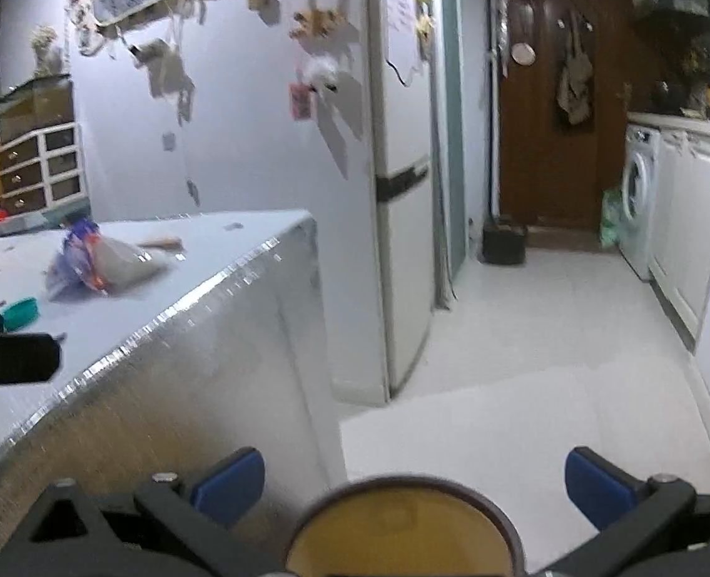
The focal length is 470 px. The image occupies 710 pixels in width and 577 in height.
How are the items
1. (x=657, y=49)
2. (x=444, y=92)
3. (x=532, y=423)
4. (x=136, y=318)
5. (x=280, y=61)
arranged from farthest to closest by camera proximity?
(x=657, y=49) > (x=444, y=92) > (x=532, y=423) > (x=280, y=61) > (x=136, y=318)

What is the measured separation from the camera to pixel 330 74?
3.548ft

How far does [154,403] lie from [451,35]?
206.9 centimetres

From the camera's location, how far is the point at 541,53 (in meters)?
2.631

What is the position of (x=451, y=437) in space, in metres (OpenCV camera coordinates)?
(0.279, 0.436, 1.293)

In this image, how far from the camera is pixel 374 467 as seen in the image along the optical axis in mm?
1211

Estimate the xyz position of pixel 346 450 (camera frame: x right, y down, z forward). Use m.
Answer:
(-0.031, 0.465, 1.290)

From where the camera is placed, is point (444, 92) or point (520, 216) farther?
point (520, 216)

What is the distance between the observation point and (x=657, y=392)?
1334mm

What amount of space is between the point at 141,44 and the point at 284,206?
774 millimetres

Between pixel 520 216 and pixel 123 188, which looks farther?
pixel 520 216

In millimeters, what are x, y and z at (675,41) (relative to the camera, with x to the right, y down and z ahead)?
(2031, -1741, 2238)

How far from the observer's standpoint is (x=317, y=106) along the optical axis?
1172mm

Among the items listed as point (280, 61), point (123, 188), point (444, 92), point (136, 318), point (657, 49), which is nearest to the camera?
point (136, 318)

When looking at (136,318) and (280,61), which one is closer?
(136,318)

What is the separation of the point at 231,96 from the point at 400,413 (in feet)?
3.598

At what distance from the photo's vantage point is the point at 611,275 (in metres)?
2.303

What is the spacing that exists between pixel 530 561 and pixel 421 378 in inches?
32.01

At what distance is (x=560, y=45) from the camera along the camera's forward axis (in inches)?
101.31

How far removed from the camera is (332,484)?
684 millimetres

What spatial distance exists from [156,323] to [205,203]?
1114mm

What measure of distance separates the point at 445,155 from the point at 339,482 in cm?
147.7

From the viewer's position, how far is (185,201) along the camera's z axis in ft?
4.708
